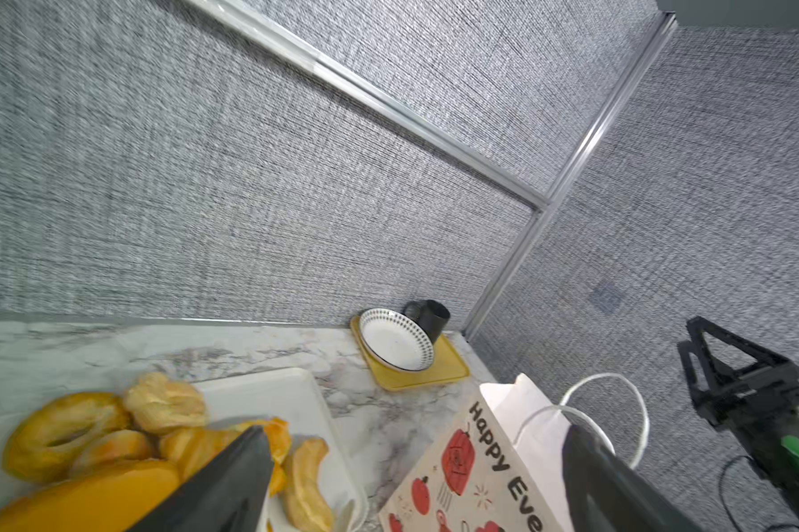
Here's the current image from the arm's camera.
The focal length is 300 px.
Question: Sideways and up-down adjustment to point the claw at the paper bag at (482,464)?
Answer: 7.3 centimeters right / 21.1 centimeters down

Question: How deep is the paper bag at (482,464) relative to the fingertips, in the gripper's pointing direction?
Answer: around 12.3 centimeters

